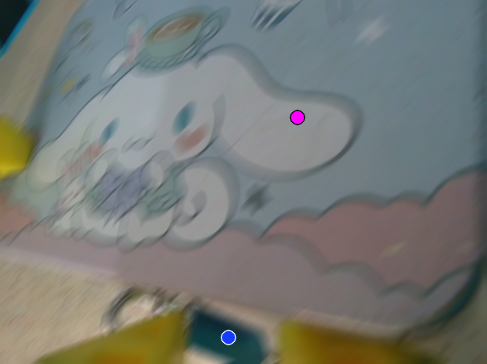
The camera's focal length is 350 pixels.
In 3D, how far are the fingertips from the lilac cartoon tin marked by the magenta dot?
5.7cm
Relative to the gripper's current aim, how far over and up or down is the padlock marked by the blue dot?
0.1cm left; 1.3cm down
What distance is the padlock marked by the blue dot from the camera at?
10.6cm
